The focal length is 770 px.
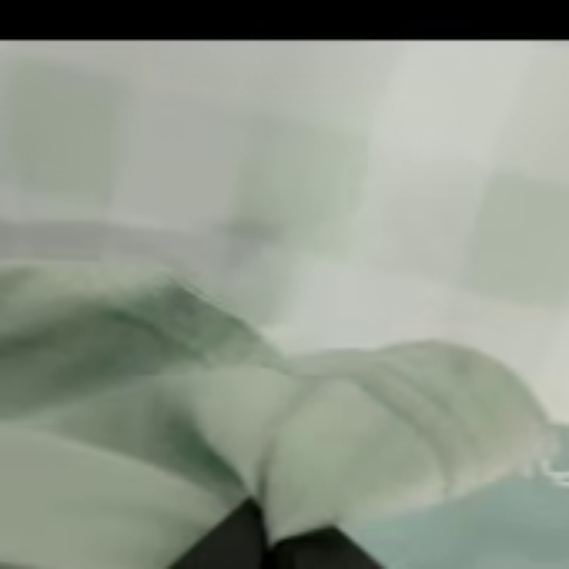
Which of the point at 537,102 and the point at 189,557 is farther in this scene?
the point at 537,102

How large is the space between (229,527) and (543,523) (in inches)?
6.84

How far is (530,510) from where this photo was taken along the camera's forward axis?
0.946ft

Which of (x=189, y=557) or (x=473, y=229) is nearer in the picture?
(x=189, y=557)

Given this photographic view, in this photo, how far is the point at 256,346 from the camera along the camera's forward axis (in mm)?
269

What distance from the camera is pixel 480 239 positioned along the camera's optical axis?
0.265m

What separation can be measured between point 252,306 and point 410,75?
0.297 feet

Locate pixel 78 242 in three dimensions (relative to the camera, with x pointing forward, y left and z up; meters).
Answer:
(0.262, 0.070, 0.014)

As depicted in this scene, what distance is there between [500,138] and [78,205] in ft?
0.461

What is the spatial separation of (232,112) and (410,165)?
2.38 inches

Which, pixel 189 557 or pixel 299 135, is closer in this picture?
pixel 189 557

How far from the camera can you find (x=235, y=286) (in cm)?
26.7

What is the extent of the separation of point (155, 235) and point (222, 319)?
0.037 meters

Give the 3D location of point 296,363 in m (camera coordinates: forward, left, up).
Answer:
(0.273, -0.004, -0.028)

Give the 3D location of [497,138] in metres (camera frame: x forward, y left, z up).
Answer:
(0.258, -0.069, 0.047)

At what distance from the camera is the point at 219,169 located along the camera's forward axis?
0.258 m

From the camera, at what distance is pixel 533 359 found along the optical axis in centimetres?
27.5

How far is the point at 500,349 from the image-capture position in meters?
0.274

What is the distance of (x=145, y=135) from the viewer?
0.255 meters

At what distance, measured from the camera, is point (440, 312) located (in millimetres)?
270

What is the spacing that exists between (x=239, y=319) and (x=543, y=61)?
0.420 feet
